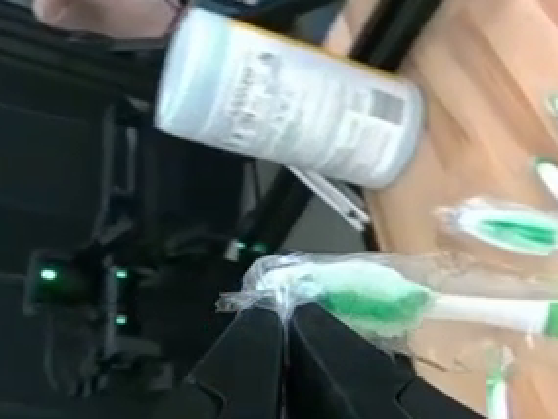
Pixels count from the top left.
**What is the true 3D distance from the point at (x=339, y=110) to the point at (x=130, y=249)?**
34.2 centimetres or so.

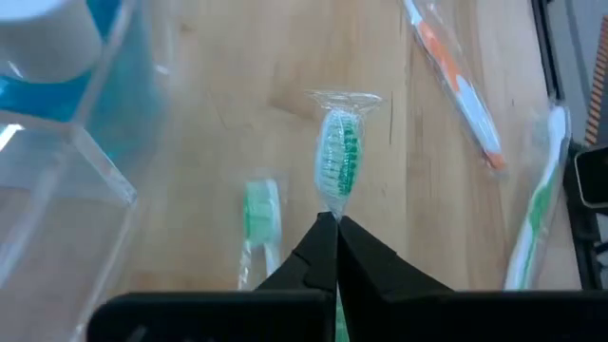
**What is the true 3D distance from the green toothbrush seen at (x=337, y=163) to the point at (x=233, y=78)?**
9.2 centimetres or so.

